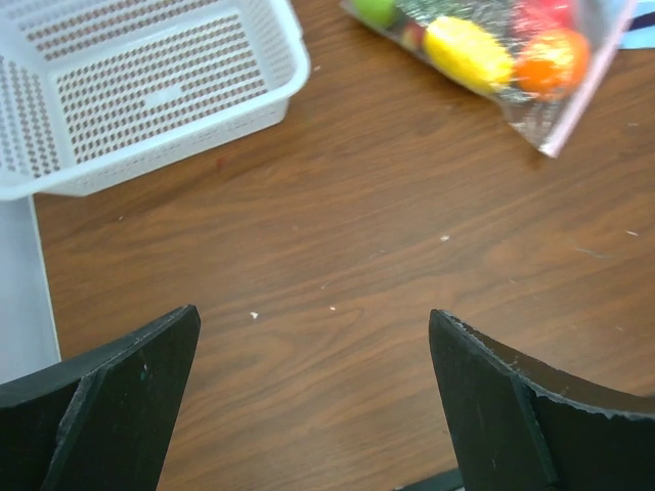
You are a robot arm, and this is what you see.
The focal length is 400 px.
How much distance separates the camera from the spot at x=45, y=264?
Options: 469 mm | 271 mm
469 mm
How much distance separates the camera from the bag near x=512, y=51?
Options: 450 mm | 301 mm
450 mm
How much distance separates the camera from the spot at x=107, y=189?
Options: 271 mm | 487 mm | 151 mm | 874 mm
487 mm
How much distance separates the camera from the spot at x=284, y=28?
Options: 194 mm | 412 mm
412 mm
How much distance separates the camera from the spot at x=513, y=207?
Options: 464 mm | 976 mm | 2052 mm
464 mm
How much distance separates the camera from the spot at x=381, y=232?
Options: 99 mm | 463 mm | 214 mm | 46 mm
463 mm
